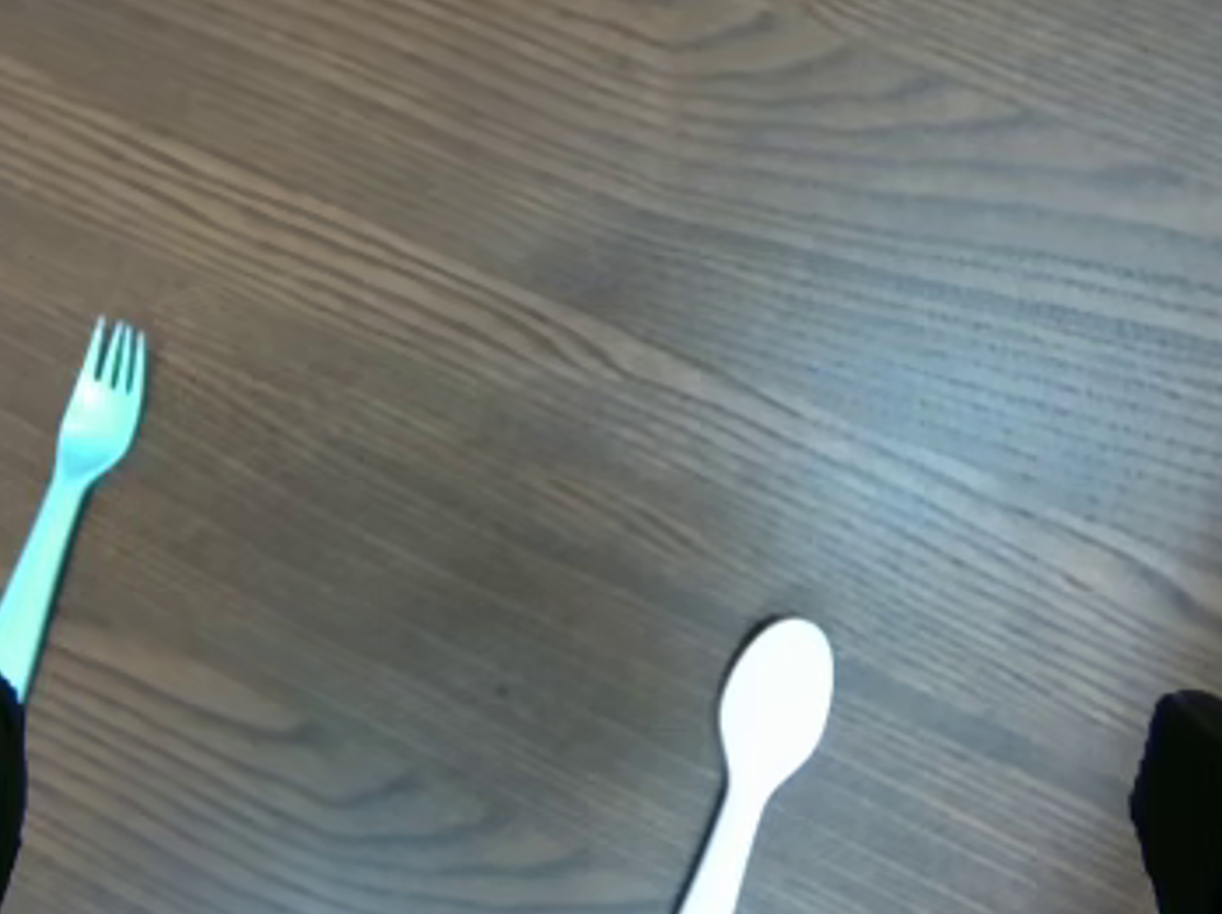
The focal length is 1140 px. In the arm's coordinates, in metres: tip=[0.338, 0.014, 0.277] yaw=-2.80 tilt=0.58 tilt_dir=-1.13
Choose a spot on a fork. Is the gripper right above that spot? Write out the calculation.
Fork: at (110, 383)
Spot straight below the gripper: (642, 533)
Error right in the image: about -0.183 m
Error up in the image: about 0.049 m
Image right, in the arm's axes = (cos(yaw), sin(yaw)) = (cos(-2.80), sin(-2.80)) = (-0.942, -0.335)
Image up, in the arm's axes = (-sin(yaw), cos(yaw)) = (0.335, -0.942)
Move = error right * image right + error up * image up = -0.183 * (-0.942, -0.335) + 0.049 * (0.335, -0.942) = (0.189, 0.015) m
New position = tip + move = (0.338, 0.014) + (0.189, 0.015) = (0.527, 0.029) m
Distance to move = sqrt(0.189^2 + 0.015^2) = 0.190 m
Lined up (within 0.02 m)? 0.190 >= 0.02, so no
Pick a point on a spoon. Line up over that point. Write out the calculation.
Spoon: at (779, 688)
Spot straight below the gripper: (642, 533)
Error right in the image: about 0.044 m
Error up in the image: about -0.047 m
Image right, in the arm's axes = (cos(yaw), sin(yaw)) = (cos(-2.80), sin(-2.80)) = (-0.942, -0.335)
Image up, in the arm's axes = (-sin(yaw), cos(yaw)) = (0.335, -0.942)
Move = error right * image right + error up * image up = 0.044 * (-0.942, -0.335) + (-0.047) * (0.335, -0.942) = (-0.057, 0.030) m
New position = tip + move = (0.338, 0.014) + (-0.057, 0.030) = (0.281, 0.044) m
Distance to move = sqrt((-0.057)^2 + 0.030^2) = 0.064 m
Lined up to begin with (within 0.02 m)? 0.064 >= 0.02, so no
